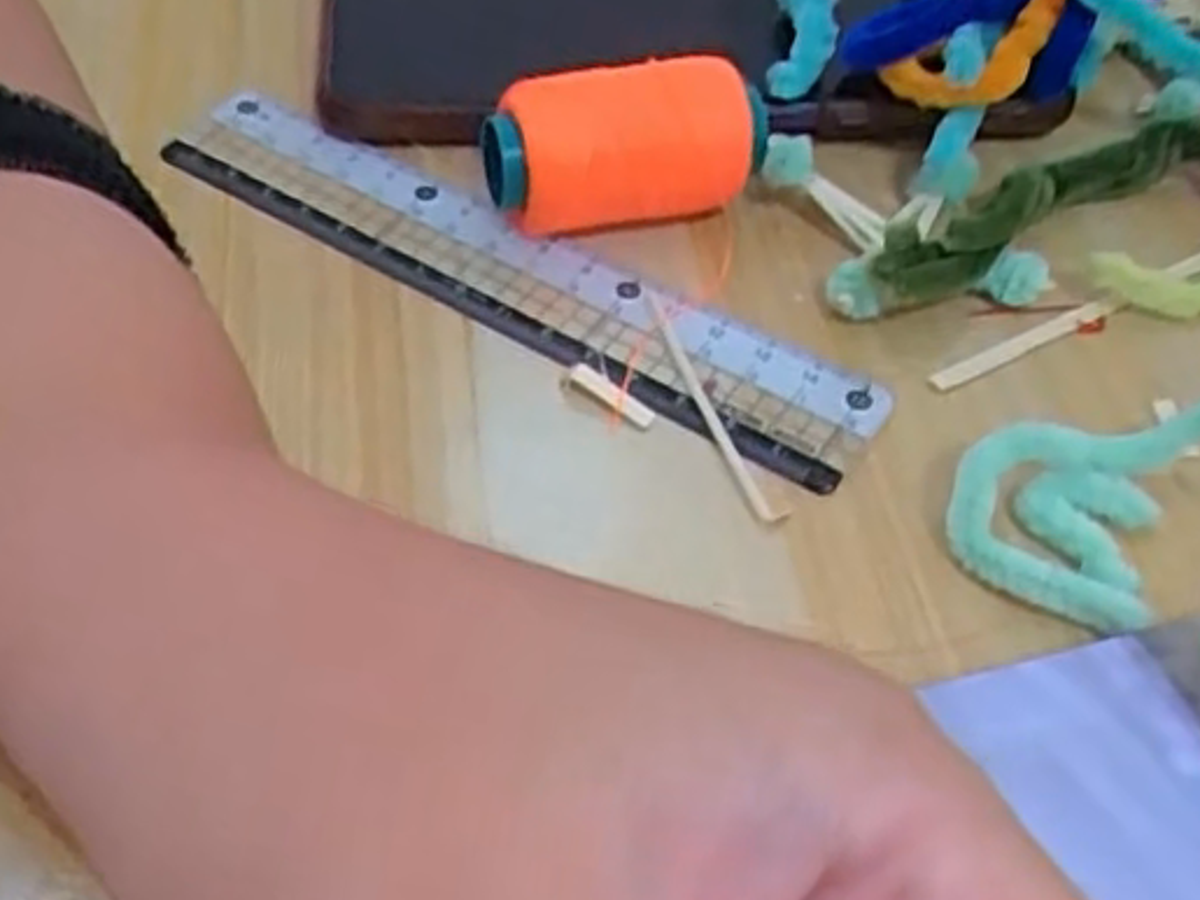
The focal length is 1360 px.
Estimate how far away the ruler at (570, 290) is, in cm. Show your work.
Opposite edges: (202, 114), (860, 446)
True size ~ 14.8 cm
Size in the image = sqrt((860 - 202)**2 + (446 - 114)**2) = 737 px
Distance from the camera = focal length * true size / size in the image = 1360 * 14.8 / 737 = 27.3 cm
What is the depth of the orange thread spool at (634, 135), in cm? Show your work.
Opposite edges: (484, 165), (755, 126)
True size ~ 5.5 cm
Size in the image = sqrt((755 - 484)**2 + (165 - 126)**2) = 274 px
Distance from the camera = focal length * true size / size in the image = 1360 * 5.5 / 274 = 27.3 cm
